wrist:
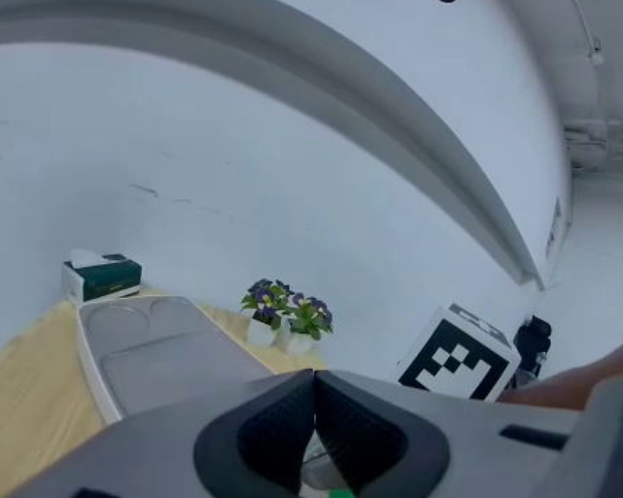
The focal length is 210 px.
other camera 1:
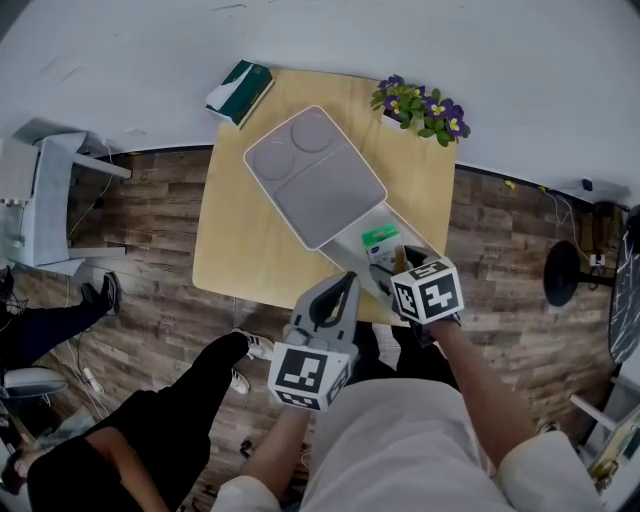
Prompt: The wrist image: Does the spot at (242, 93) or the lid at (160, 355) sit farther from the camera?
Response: The spot at (242, 93) is further.

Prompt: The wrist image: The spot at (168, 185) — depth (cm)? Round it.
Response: Approximately 45 cm.

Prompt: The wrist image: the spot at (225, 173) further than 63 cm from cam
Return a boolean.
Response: False

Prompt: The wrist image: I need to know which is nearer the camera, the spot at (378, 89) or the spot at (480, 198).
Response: The spot at (378, 89) is closer.

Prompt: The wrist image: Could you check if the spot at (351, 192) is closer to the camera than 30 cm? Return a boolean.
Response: False

